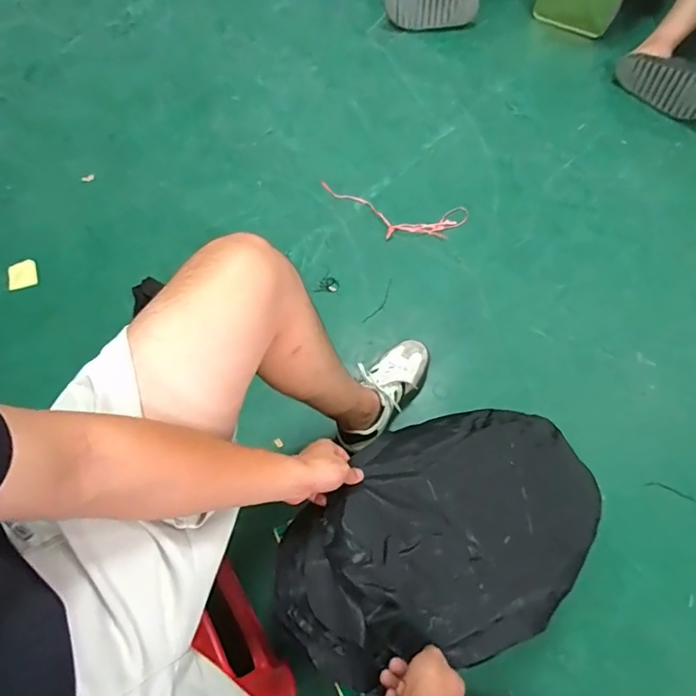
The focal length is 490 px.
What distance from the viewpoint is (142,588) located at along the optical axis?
448mm

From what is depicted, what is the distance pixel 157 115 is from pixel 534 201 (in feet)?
3.399

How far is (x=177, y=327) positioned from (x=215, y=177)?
0.888m

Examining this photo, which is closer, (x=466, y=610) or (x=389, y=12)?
(x=466, y=610)

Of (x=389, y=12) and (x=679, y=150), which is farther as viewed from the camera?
(x=389, y=12)

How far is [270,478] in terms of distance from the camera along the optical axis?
1.784 feet

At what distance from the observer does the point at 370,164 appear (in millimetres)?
1281

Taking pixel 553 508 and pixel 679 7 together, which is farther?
pixel 679 7

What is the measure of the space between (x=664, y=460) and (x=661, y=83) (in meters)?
1.019

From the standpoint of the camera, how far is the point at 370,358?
3.467 feet

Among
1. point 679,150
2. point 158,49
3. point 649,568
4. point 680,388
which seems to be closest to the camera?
point 649,568

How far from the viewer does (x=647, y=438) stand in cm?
96.1

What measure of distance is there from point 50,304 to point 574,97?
1499mm

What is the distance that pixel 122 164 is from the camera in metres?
1.291

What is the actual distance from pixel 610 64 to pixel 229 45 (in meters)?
1.140

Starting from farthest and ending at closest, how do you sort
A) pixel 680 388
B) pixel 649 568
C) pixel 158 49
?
pixel 158 49 → pixel 680 388 → pixel 649 568

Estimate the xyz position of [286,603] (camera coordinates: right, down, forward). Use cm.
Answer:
(-8.0, 33.3, 63.5)

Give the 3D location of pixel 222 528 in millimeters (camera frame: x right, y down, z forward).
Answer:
(-139, 202, 546)

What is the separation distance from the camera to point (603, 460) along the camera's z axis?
3.122 feet

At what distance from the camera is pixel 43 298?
46.35 inches

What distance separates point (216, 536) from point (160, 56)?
57.43 inches

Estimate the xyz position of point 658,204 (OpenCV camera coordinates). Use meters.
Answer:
(0.789, -0.363, 1.238)

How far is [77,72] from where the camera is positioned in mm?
1442
